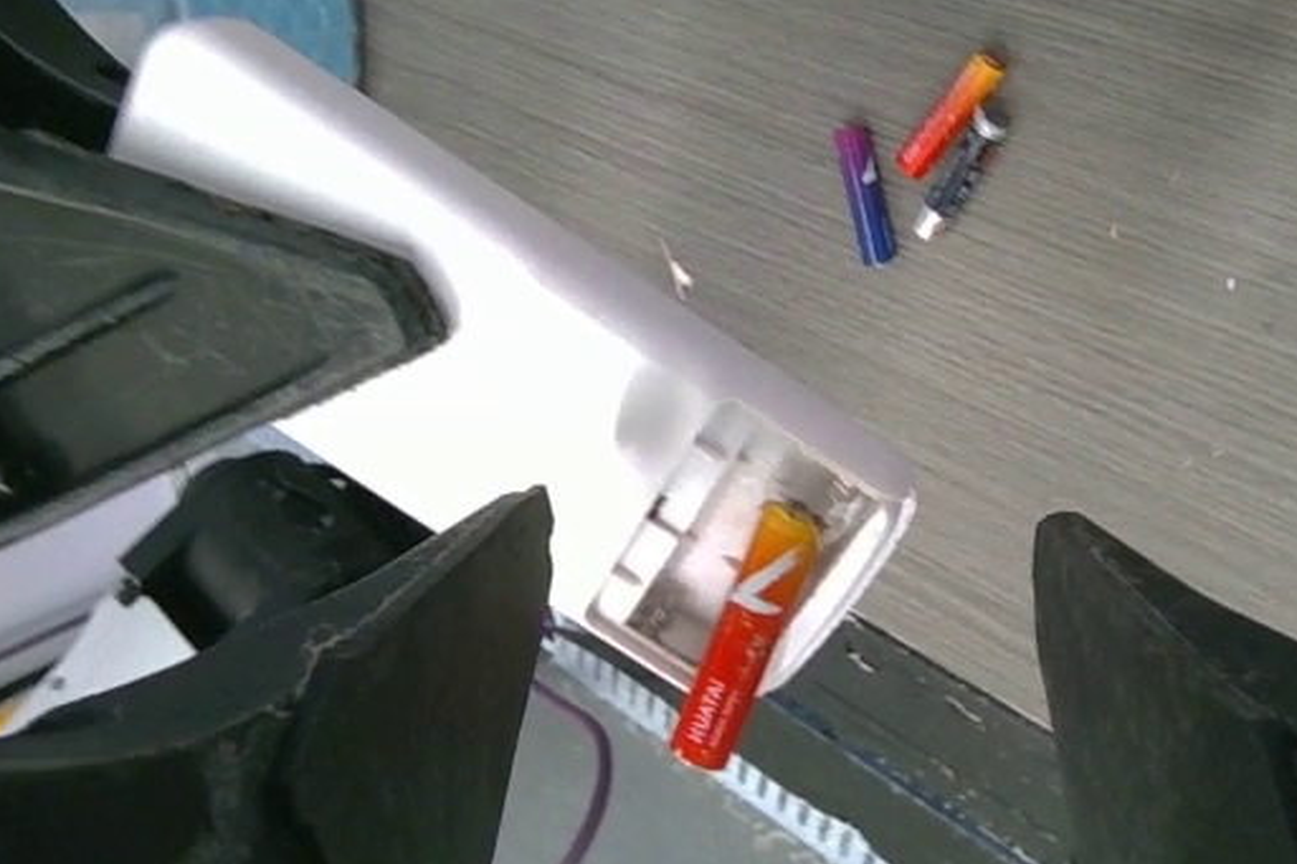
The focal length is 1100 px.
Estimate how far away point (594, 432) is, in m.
0.167
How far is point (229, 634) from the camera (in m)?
0.389
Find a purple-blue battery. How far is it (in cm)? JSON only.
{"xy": [860, 158], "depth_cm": 33.8}
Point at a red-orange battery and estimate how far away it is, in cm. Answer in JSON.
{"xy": [784, 540], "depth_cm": 16.8}
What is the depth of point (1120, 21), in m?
0.286
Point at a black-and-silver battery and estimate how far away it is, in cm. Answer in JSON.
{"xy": [986, 133], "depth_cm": 30.8}
